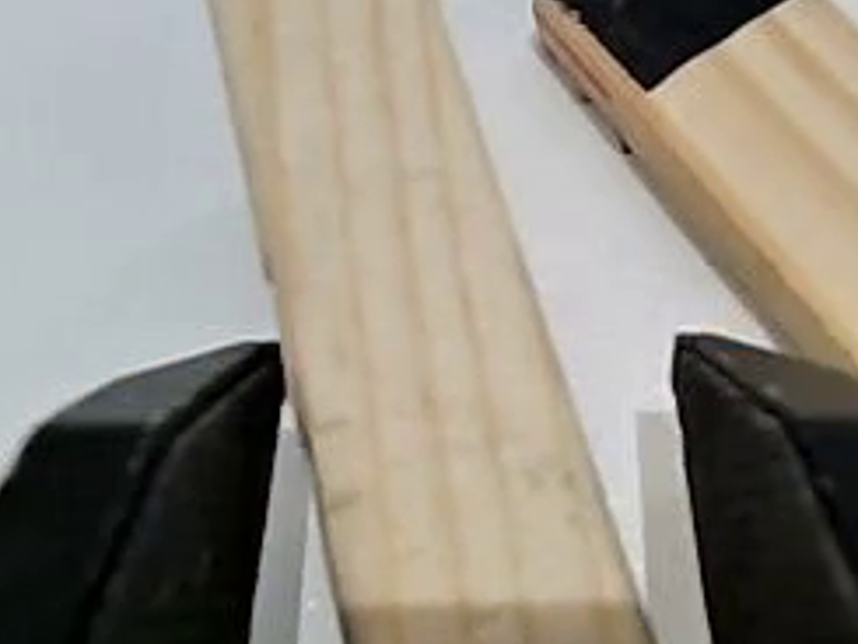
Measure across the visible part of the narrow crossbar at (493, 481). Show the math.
True size ≈ 2.1 cm
Opposite edges: (325, 538), (588, 450)
Apparent size = √((588 − 325)² + (538 − 450)²) = 277 px
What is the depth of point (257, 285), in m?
0.12
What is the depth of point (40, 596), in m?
0.06
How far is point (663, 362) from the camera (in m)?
0.11
